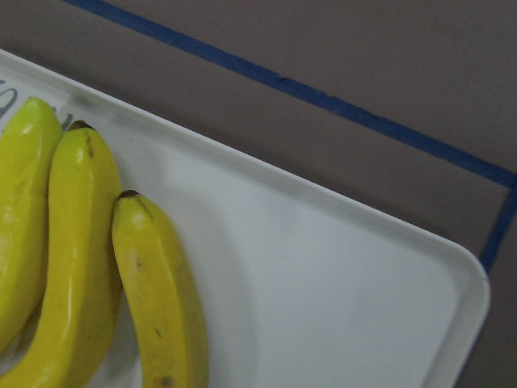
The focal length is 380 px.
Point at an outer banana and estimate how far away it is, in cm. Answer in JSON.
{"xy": [153, 266], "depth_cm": 20.1}
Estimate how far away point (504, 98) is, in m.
0.233
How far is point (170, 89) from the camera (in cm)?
24.1
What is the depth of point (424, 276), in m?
0.230
